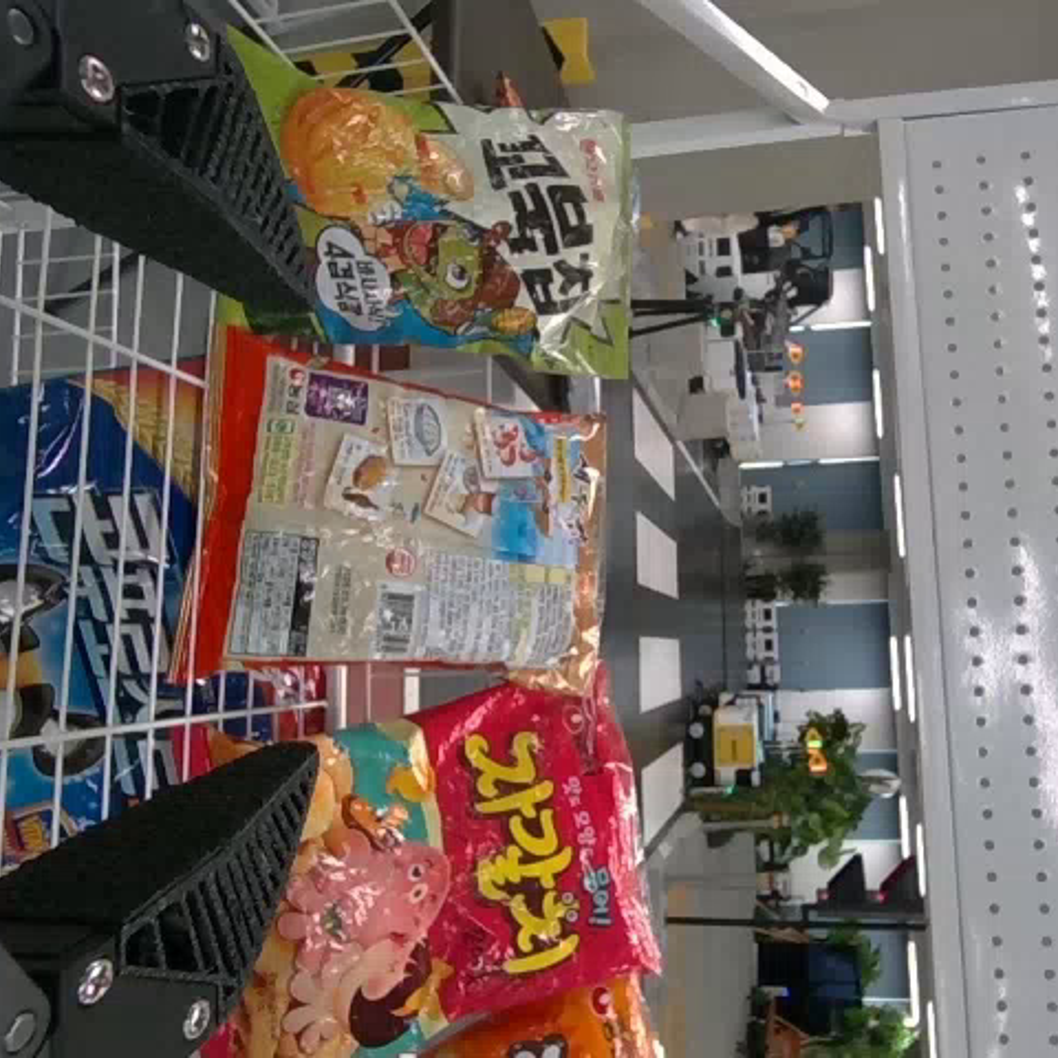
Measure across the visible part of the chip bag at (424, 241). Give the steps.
Actual size ≈ 13.6 cm
Opposite edges: (410, 343), (443, 105)
Size in pixels = √((443 - 410)² + (343 - 105)²) = 240 px
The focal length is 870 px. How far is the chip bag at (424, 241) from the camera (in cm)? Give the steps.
Distance = focal length × actual size / size in pixels = 870 × 13.6 / 240 = 49.3 cm
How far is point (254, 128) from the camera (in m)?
0.131
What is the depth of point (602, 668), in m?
0.525
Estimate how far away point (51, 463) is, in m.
0.399
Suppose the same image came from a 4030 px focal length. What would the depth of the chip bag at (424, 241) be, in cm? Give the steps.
Distance = focal length × actual size / size in pixels = 4030 × 13.6 / 240 = 228.4 cm
